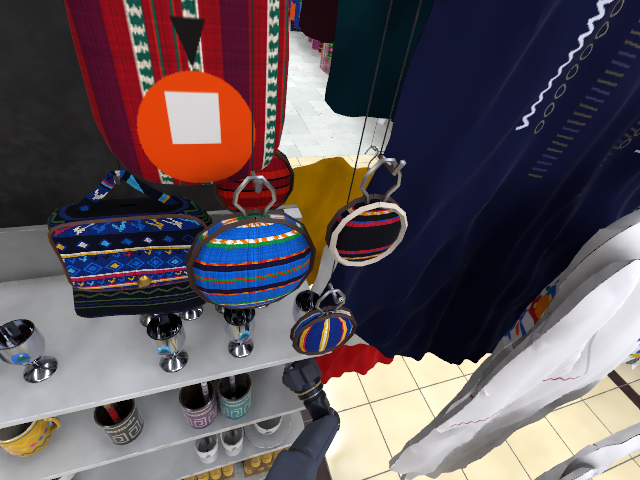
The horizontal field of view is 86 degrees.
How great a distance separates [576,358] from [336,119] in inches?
196.05

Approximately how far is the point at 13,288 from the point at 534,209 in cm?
98.3

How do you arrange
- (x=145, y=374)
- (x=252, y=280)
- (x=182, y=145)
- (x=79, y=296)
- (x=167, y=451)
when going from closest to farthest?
(x=182, y=145) < (x=252, y=280) < (x=79, y=296) < (x=145, y=374) < (x=167, y=451)

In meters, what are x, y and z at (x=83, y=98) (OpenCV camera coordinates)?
(-0.563, -0.337, 0.820)

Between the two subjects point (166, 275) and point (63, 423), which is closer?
point (166, 275)

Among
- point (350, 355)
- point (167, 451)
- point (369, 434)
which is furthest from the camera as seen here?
point (369, 434)

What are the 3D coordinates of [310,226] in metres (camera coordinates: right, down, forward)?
(-0.028, -0.040, 1.008)

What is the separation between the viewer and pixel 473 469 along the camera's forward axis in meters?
1.76

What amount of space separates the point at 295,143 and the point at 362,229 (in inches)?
163.97

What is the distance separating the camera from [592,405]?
211.3cm

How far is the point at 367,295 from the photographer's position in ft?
1.67

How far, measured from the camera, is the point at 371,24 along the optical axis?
405 millimetres

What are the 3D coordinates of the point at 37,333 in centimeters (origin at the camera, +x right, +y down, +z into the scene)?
(-45.7, 15.1, 55.8)

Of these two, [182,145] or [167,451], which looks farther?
[167,451]

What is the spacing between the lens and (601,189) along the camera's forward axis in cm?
51.2

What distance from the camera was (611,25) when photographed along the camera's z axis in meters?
0.33

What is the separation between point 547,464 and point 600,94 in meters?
2.18

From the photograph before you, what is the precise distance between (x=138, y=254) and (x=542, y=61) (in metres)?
0.51

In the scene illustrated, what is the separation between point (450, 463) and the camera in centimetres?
80.3

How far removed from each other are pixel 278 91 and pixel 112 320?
2.090ft

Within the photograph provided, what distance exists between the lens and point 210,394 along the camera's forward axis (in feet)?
2.71

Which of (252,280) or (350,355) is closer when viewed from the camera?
(252,280)

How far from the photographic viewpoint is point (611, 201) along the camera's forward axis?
52.3 cm
